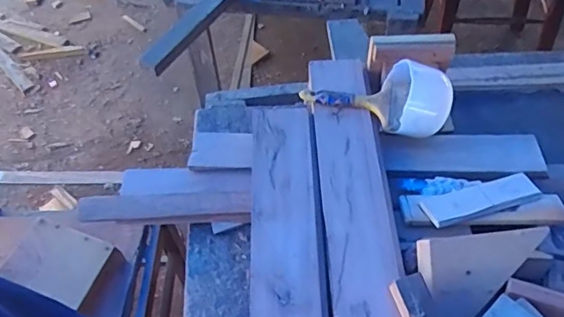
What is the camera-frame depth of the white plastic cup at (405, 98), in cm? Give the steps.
Opposite edges: (368, 99), (453, 99)
Physical size across the line of sight ≈ 13.1 cm
Apparent size = 453 - 368 = 85 px
Focal length ≈ 530 px
Depth = focal length × physical size / apparent size = 530 × 13.1 / 85 = 81.7 cm
